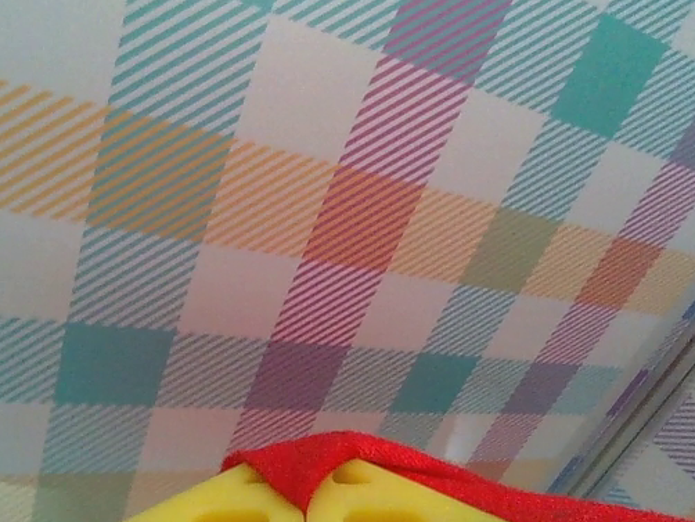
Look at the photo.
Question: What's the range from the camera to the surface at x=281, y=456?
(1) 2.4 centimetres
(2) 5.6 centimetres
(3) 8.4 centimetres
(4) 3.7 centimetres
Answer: (3)

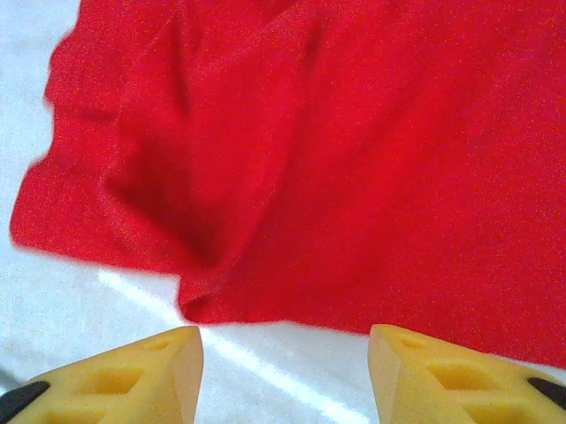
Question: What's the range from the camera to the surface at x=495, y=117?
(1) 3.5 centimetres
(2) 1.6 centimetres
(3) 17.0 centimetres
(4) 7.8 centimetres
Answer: (3)

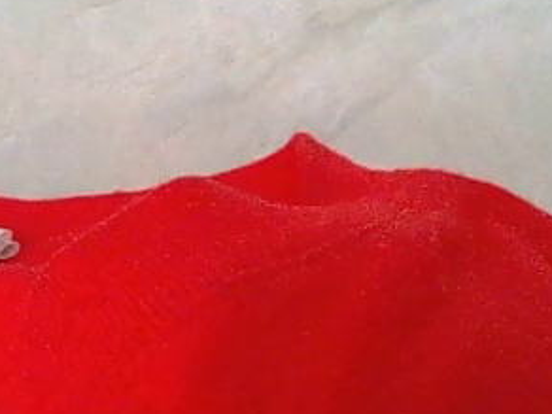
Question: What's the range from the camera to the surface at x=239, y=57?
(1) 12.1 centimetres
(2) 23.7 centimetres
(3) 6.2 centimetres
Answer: (2)

